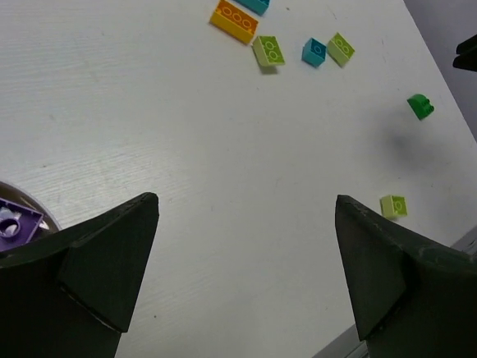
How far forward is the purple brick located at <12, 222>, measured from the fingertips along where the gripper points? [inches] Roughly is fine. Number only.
1

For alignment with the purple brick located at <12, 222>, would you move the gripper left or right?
left

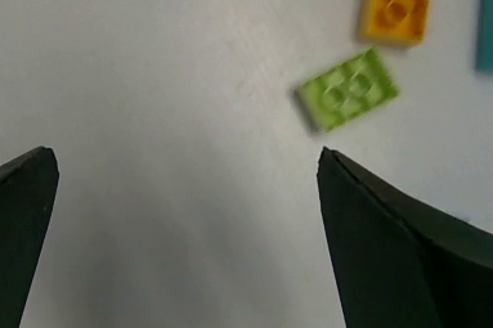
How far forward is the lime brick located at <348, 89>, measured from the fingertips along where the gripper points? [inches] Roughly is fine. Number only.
4

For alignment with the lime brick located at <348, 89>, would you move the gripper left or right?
right

